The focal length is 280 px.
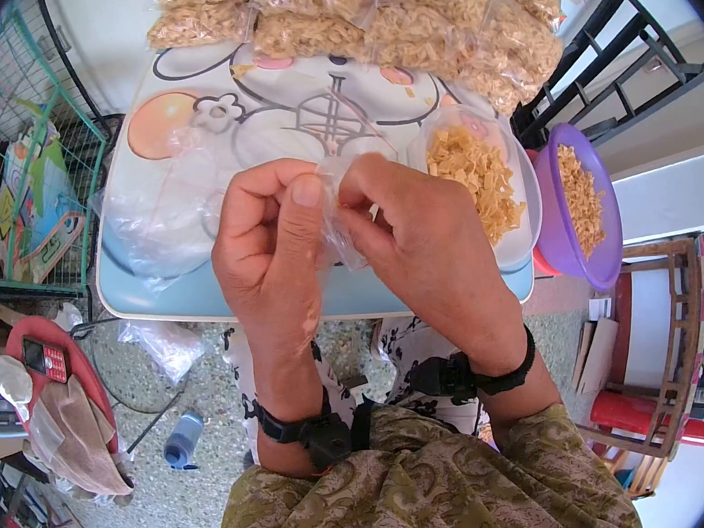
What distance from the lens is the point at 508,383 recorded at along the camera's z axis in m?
0.19

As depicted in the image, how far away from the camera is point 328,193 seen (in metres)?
0.16

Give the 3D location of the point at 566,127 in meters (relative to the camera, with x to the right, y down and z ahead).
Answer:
(0.503, -0.318, 0.459)

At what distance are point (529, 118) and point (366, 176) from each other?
5.159 ft

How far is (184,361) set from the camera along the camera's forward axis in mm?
606

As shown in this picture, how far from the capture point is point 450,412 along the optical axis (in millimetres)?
402

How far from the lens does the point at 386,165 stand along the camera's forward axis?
0.464 feet

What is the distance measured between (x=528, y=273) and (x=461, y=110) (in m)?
0.28

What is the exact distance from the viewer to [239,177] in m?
0.14

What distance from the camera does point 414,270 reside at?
0.15 m

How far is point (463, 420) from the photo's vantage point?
1.297 ft

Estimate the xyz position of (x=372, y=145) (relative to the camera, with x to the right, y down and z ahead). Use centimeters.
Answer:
(2.4, -13.9, 31.3)

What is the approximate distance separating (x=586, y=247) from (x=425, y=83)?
0.56m

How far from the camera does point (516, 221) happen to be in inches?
10.95

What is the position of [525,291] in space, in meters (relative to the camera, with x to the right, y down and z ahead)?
(0.270, 0.043, 0.381)
